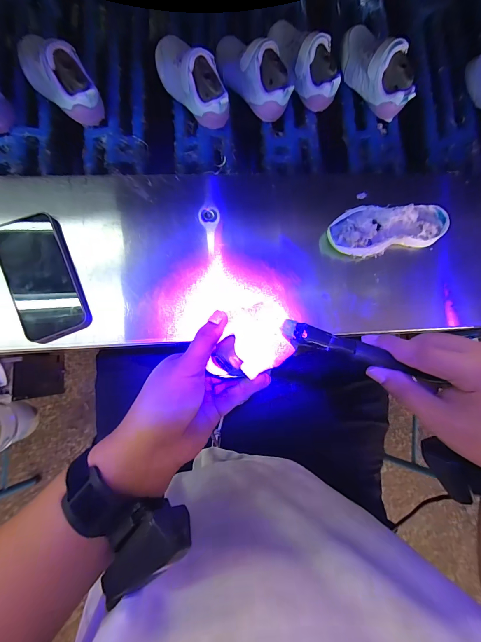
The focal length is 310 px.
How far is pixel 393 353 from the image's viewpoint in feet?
0.80

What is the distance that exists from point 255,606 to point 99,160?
22.52 inches

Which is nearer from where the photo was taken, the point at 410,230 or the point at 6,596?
the point at 6,596

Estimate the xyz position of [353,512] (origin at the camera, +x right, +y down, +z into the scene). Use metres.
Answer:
(0.126, 0.213, 0.342)

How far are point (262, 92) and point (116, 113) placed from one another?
0.772ft

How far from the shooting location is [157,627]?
20.9 centimetres

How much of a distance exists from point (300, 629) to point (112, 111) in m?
0.66

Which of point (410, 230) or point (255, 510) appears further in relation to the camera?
point (410, 230)

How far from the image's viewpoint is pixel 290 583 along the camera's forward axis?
0.776ft

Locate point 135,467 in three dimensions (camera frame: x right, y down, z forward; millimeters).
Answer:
(-75, 104, 218)

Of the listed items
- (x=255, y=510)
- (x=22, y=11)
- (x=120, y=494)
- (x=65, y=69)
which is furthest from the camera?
(x=22, y=11)

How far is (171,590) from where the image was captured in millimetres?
234

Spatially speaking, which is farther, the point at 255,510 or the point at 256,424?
the point at 256,424

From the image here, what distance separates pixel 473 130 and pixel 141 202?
58.4 cm

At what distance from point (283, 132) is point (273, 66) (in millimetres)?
89

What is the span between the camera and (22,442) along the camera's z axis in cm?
108.8

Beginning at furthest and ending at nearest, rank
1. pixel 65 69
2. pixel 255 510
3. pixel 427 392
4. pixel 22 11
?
1. pixel 22 11
2. pixel 65 69
3. pixel 255 510
4. pixel 427 392

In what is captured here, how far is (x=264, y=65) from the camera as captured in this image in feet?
1.47

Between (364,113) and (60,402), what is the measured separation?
1232 millimetres

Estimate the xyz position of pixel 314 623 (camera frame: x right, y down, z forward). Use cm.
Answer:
(5.0, 20.4, 20.7)

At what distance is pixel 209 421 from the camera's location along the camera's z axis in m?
0.28

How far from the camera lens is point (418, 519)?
3.883ft

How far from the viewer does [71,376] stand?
1137 mm
